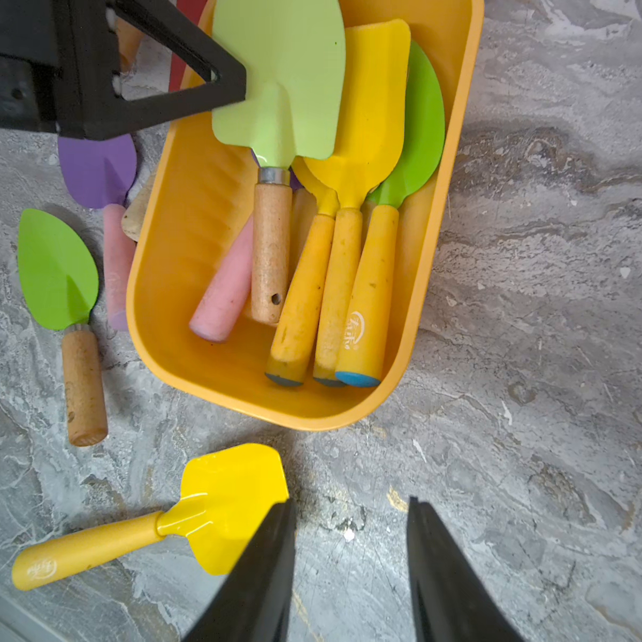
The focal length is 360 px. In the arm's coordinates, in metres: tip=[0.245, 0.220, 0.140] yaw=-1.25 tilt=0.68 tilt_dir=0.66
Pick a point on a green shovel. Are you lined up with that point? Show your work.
Green shovel: pixel (55, 266)
Where the gripper would land, going straight down: (411, 443)
Error right in the image ≈ -0.294 m
Error up in the image ≈ 0.122 m
Image right, in the arm's axes = (cos(yaw), sin(yaw)) = (cos(-1.25), sin(-1.25)) = (0.315, -0.949)
Image up, in the arm's axes = (-sin(yaw), cos(yaw)) = (0.949, 0.315)
Move = error right × image right + error up × image up = -0.294 × (0.315, -0.949) + 0.122 × (0.949, 0.315) = (0.023, 0.317) m
Goal = tip + move = (0.245, 0.220) + (0.023, 0.317) = (0.268, 0.537) m
Distance to move = √(0.023² + 0.317²) = 0.318 m
Lined up (within 0.02 m)? 0.318 ≥ 0.02, so no
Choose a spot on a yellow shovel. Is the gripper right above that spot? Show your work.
Yellow shovel: pixel (222, 506)
Where the gripper would land, going straight down: (411, 443)
Error right in the image ≈ -0.126 m
Error up in the image ≈ -0.043 m
Image right, in the arm's axes = (cos(yaw), sin(yaw)) = (cos(-1.25), sin(-1.25)) = (0.315, -0.949)
Image up, in the arm's axes = (-sin(yaw), cos(yaw)) = (0.949, 0.315)
Move = error right × image right + error up × image up = -0.126 × (0.315, -0.949) + (-0.043) × (0.949, 0.315) = (-0.080, 0.106) m
Goal = tip + move = (0.245, 0.220) + (-0.080, 0.106) = (0.165, 0.326) m
Distance to move = √((-0.080)² + 0.106²) = 0.133 m
Lined up (within 0.02 m)? 0.133 ≥ 0.02, so no
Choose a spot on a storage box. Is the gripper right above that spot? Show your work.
Storage box: pixel (172, 221)
Where the gripper would land, going straight down: (411, 443)
Error right in the image ≈ -0.133 m
Error up in the image ≈ 0.122 m
Image right, in the arm's axes = (cos(yaw), sin(yaw)) = (cos(-1.25), sin(-1.25)) = (0.315, -0.949)
Image up, in the arm's axes = (-sin(yaw), cos(yaw)) = (0.949, 0.315)
Move = error right × image right + error up × image up = -0.133 × (0.315, -0.949) + 0.122 × (0.949, 0.315) = (0.074, 0.165) m
Goal = tip + move = (0.245, 0.220) + (0.074, 0.165) = (0.319, 0.385) m
Distance to move = √(0.074² + 0.165²) = 0.181 m
Lined up (within 0.02 m)? 0.181 ≥ 0.02, so no
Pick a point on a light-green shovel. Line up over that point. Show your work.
Light-green shovel: pixel (284, 71)
Where the gripper would land, going straight down: (411, 443)
Error right in the image ≈ -0.058 m
Error up in the image ≈ 0.192 m
Image right, in the arm's axes = (cos(yaw), sin(yaw)) = (cos(-1.25), sin(-1.25)) = (0.315, -0.949)
Image up, in the arm's axes = (-sin(yaw), cos(yaw)) = (0.949, 0.315)
Move = error right × image right + error up × image up = -0.058 × (0.315, -0.949) + 0.192 × (0.949, 0.315) = (0.164, 0.116) m
Goal = tip + move = (0.245, 0.220) + (0.164, 0.116) = (0.409, 0.336) m
Distance to move = √(0.164² + 0.116²) = 0.201 m
Lined up already (within 0.02 m)? 0.201 ≥ 0.02, so no
